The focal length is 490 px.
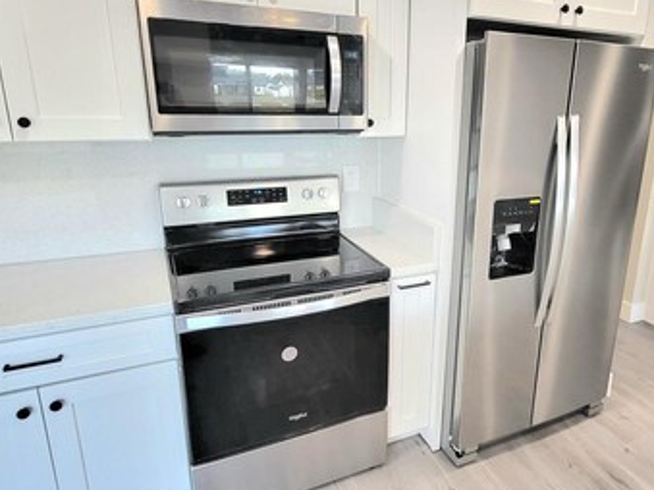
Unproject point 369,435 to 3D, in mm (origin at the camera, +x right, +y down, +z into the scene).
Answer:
(178, 739, 1941)

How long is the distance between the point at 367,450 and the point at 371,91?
1393 mm

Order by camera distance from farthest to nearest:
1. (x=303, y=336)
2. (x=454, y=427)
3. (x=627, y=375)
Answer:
(x=627, y=375) → (x=454, y=427) → (x=303, y=336)

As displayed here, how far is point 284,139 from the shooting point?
6.95 ft

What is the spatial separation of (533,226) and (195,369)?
1.25 metres

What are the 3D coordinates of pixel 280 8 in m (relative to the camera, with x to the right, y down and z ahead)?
(-0.14, -0.77, 1.63)

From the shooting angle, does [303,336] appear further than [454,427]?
No

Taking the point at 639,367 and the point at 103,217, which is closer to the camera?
the point at 103,217

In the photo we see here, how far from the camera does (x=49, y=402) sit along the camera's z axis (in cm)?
154

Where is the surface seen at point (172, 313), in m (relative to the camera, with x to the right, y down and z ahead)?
(-0.44, 0.20, 1.57)

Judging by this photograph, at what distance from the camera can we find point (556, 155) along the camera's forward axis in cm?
164

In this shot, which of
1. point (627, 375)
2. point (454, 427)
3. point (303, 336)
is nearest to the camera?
point (303, 336)

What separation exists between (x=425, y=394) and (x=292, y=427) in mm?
580

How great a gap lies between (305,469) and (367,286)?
2.43 feet

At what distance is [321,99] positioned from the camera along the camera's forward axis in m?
1.73

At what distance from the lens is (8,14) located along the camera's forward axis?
1486mm

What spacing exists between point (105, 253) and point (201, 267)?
43 cm

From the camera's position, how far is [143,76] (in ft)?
5.29

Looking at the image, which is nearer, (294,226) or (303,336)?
(303,336)

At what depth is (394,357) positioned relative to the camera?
6.28 ft

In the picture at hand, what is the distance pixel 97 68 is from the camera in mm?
1582

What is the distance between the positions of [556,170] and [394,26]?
2.66 feet

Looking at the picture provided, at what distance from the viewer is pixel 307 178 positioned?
214 cm
